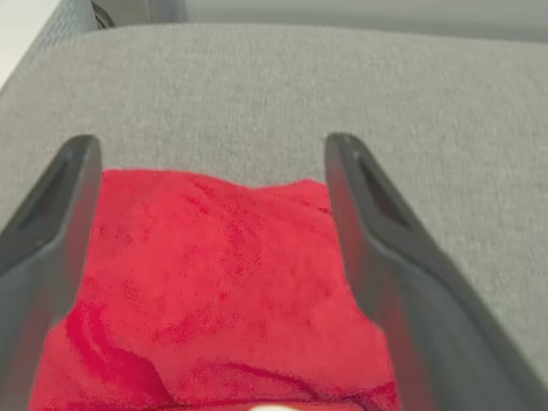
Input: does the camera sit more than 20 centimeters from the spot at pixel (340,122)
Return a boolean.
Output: True
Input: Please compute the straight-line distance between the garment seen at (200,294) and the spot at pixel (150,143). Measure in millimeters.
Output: About 127 millimeters.
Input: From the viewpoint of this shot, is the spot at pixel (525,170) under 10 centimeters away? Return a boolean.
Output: False
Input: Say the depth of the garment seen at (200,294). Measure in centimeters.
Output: About 22.0 centimeters.
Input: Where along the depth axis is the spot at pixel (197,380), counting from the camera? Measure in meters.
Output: About 0.211 meters.
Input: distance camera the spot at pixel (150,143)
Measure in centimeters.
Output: About 31.8 centimeters.
